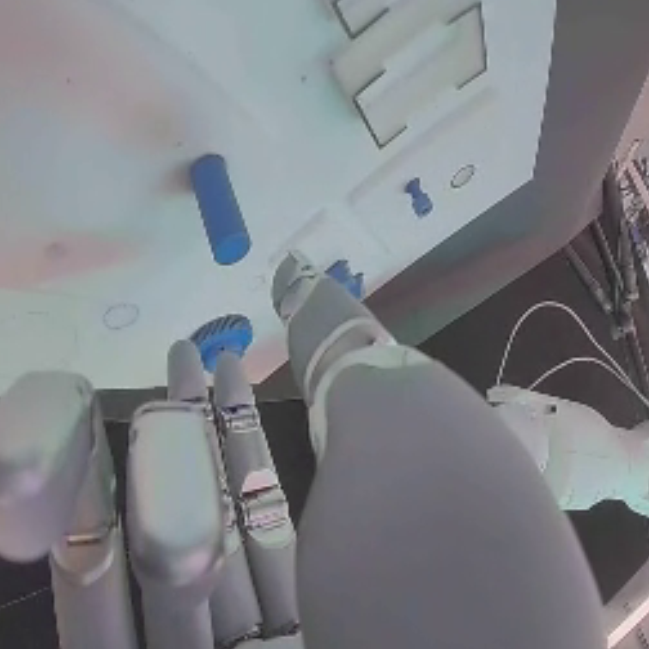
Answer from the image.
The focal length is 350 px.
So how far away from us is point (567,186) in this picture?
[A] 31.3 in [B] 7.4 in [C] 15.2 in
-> C
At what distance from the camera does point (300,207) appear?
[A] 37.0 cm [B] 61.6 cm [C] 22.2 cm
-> C
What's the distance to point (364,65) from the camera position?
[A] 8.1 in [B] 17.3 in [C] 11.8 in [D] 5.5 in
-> D
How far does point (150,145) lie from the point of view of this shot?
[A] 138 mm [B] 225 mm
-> A
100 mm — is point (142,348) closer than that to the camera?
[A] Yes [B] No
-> B
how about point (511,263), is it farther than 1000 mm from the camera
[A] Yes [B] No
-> B
